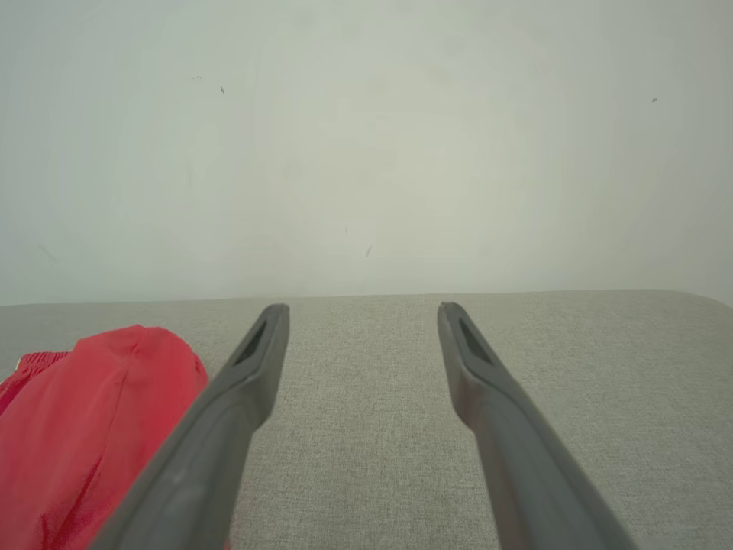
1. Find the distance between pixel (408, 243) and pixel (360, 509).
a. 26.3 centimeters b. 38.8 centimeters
b. 38.8 centimeters
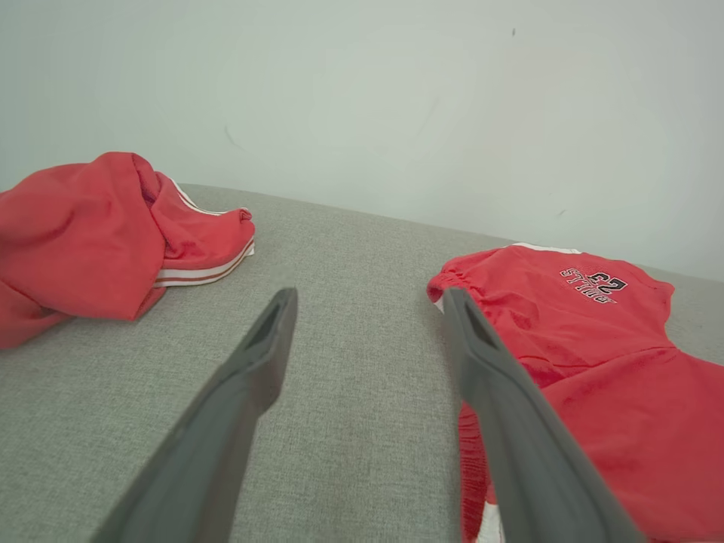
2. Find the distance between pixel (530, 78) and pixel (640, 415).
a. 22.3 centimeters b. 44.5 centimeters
b. 44.5 centimeters
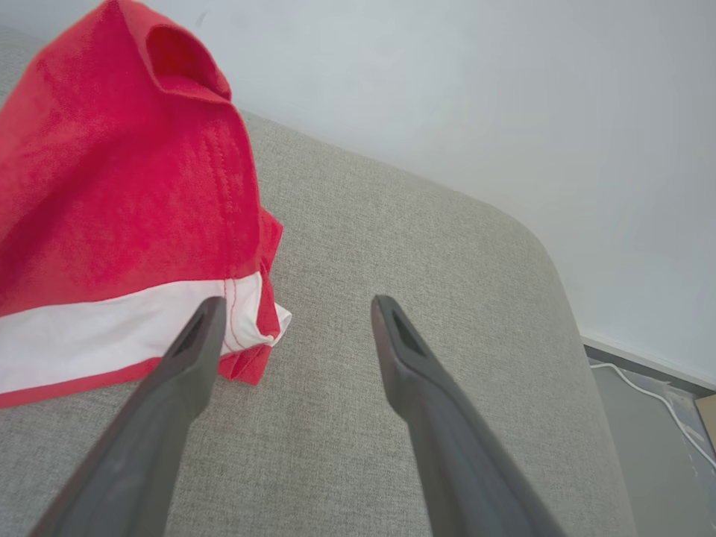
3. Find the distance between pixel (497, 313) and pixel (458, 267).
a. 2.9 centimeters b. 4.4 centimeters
b. 4.4 centimeters
